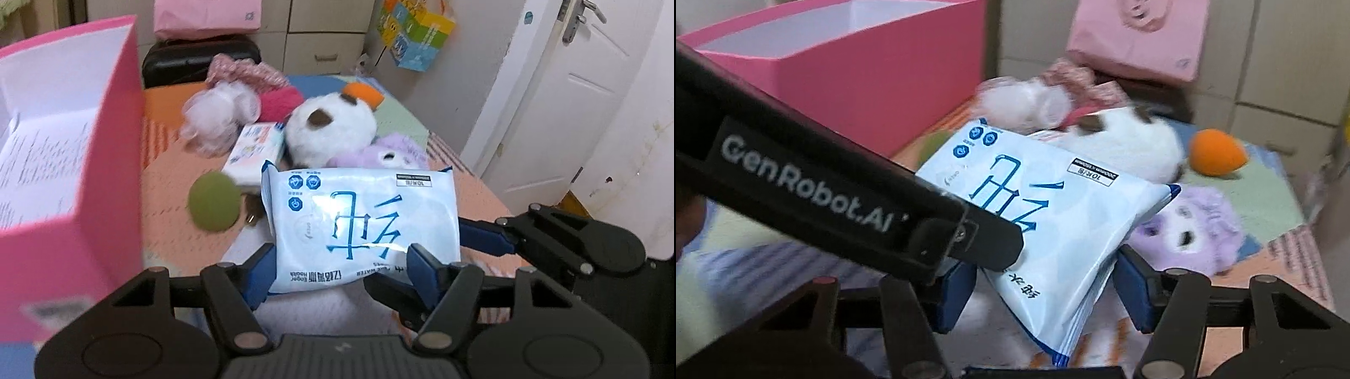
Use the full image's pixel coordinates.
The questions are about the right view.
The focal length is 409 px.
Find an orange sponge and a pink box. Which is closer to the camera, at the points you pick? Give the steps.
Orange sponge: pixel (1217, 151), depth ≈ 32.7 cm
Pink box: pixel (874, 69), depth ≈ 26.6 cm
Depths: 26.6 < 32.7
Closer to the camera: pink box
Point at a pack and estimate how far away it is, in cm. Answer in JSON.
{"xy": [1048, 201], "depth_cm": 15.5}
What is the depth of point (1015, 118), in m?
0.336
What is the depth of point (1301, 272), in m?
0.236
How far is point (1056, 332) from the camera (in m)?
0.120
